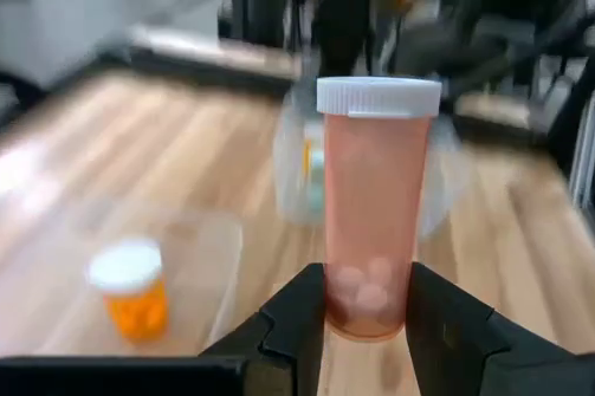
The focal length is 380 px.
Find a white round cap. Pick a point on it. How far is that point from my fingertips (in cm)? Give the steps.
Where the fingertips would meet: at (367, 282), depth ≈ 11.0 cm
White round cap: at (123, 271), depth ≈ 25.3 cm
Ahead = object depth - fingertip depth = 25.3 - 11.0 = 14.3 cm
Right of the fingertips ≈ -14.9 cm
Down from the fingertips ≈ 1.8 cm
Distance = √(ahead² + right² + down²) = √(14.3² + (-14.9)² + 1.8²) = 20.7 cm
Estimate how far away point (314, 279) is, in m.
0.092
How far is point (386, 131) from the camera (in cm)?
7.8
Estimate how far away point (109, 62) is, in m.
0.605
